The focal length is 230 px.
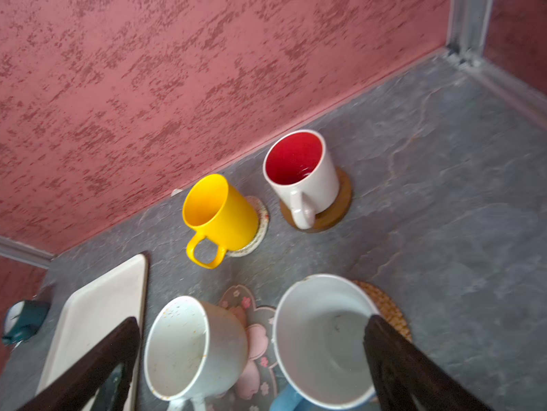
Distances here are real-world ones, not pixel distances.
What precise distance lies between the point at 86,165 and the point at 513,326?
2.274 ft

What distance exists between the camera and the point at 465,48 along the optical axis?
0.413 m

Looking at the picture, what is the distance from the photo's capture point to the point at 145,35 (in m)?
0.317

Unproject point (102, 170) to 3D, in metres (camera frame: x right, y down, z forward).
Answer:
(-0.396, -0.075, 0.488)

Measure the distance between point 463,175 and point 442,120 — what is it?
0.088 metres

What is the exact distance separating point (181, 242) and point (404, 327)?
14.99 inches

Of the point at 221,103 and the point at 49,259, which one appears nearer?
the point at 221,103

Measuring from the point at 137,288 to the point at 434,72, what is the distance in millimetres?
632

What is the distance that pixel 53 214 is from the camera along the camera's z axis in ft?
1.870

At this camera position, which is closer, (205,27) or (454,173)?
(454,173)

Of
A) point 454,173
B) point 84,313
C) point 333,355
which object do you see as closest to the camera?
point 333,355

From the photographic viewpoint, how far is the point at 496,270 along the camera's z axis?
9.64 inches

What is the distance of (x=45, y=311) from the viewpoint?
54.0 centimetres

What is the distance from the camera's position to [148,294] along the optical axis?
423 millimetres

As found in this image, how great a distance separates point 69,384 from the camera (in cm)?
5.8

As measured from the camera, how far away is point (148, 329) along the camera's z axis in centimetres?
38.4

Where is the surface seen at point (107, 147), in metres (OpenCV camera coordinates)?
(-0.350, -0.114, 0.446)
